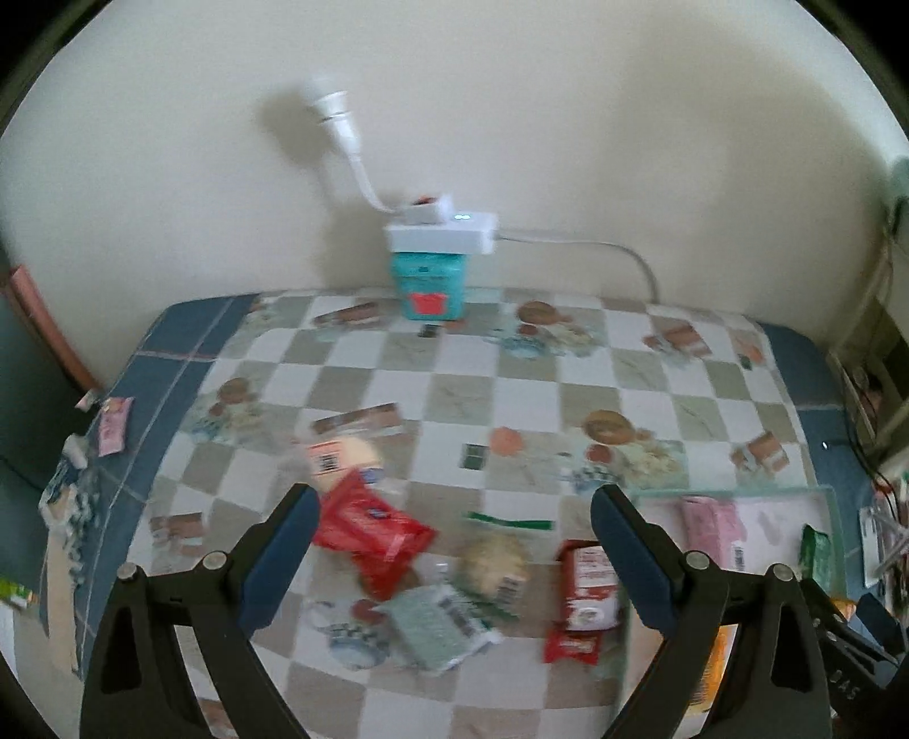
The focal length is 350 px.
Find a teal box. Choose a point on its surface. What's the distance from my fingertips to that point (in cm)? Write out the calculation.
Where the fingertips would meet: pixel (452, 481), depth ≈ 13.1 cm
Teal box: pixel (427, 281), depth ≈ 36.5 cm
Ahead = object depth − fingertip depth = 36.5 − 13.1 = 23.4 cm
Right of the fingertips ≈ -2.8 cm
Down from the fingertips ≈ -15.3 cm
Distance = √(ahead² + right² + down²) = √(23.4² + (-2.8)² + (-15.3)²) = 28.1 cm
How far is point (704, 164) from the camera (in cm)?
26.0
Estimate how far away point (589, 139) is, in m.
0.279
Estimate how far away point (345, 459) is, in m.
0.269
